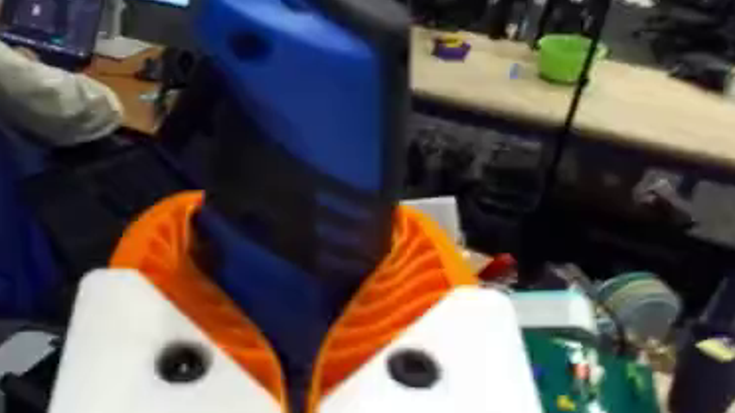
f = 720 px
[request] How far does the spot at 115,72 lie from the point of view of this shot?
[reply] 1.95 meters
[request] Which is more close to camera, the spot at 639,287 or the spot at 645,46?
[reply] the spot at 639,287
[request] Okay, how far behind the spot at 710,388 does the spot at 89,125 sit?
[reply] 0.70 meters
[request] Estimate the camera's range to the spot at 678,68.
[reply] 3.18 meters
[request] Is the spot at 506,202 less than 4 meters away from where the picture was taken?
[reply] yes
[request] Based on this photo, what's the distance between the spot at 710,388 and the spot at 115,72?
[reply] 1.64 meters
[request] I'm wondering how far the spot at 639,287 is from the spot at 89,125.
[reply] 1.14 meters
